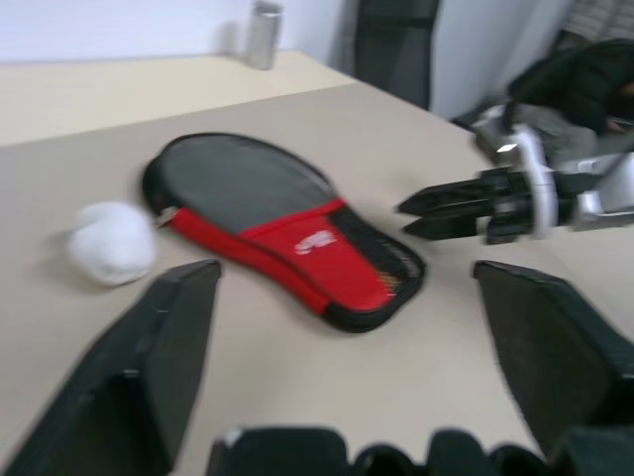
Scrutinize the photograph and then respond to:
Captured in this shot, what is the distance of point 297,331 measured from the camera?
27.1 centimetres

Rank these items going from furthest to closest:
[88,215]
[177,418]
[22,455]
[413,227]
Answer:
1. [413,227]
2. [88,215]
3. [177,418]
4. [22,455]

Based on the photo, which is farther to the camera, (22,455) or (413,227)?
(413,227)

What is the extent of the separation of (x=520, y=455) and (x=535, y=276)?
1.57 inches

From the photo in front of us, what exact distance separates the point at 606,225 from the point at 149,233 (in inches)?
13.74

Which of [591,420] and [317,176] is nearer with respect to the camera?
[591,420]

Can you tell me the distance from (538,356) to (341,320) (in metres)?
0.21

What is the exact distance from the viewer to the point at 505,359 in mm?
88

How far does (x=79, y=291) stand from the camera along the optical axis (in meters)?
0.25

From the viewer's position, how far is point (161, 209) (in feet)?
1.03

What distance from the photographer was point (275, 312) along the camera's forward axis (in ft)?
0.91

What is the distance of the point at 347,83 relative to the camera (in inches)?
29.54

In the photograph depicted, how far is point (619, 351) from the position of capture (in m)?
0.06

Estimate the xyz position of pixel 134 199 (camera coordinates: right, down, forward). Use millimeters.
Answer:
(-155, -34, 331)

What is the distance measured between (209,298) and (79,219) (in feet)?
0.67

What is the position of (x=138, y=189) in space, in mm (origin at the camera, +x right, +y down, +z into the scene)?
(-156, -44, 342)

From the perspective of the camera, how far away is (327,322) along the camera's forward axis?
0.28 m

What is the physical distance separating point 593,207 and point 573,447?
12.09 inches

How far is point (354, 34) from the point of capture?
943 millimetres

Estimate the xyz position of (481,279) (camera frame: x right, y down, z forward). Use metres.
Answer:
(0.044, 0.010, 0.103)

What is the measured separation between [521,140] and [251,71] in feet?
1.64

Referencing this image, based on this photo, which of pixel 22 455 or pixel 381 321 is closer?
pixel 22 455

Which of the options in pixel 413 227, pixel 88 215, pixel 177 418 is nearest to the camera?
pixel 177 418
